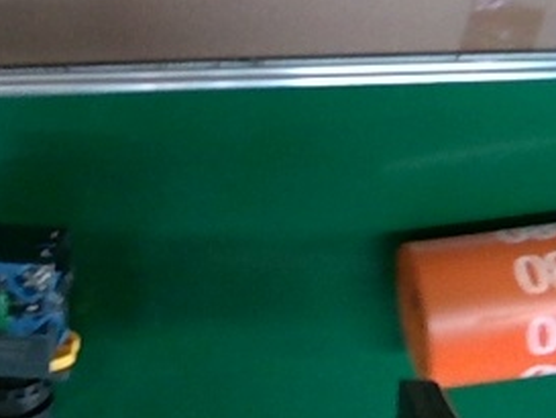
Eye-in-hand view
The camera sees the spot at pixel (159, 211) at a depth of 0.252 metres.
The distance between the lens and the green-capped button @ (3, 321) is 0.232 metres.
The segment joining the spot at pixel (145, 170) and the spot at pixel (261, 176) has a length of 0.037 metres.
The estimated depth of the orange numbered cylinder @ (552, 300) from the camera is 0.247 metres.
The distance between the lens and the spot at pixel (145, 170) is 0.246 metres.
